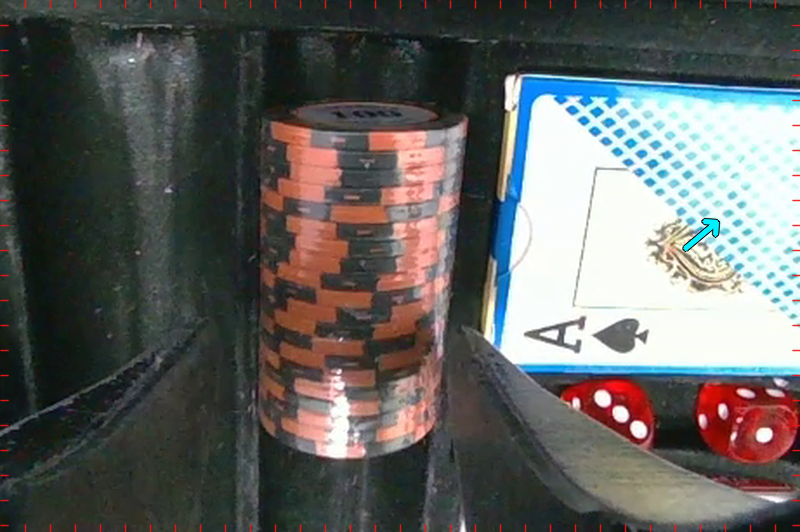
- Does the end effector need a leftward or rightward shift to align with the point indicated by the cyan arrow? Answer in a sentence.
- That's right.
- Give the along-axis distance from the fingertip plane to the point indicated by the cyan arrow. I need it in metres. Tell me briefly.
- 0.024 m in the pointing direction.
